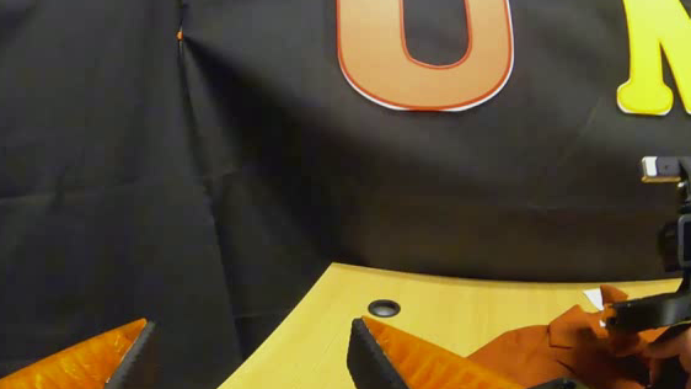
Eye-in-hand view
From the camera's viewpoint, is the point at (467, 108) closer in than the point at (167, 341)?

Yes.

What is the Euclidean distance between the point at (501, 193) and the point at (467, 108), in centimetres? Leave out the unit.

16.3

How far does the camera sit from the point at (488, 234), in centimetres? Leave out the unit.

65.5

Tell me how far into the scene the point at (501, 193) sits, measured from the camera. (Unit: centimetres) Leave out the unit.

61.3

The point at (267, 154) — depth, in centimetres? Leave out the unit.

71.7

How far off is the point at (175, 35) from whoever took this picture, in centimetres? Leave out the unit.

61.8

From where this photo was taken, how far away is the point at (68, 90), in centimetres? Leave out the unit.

50.6

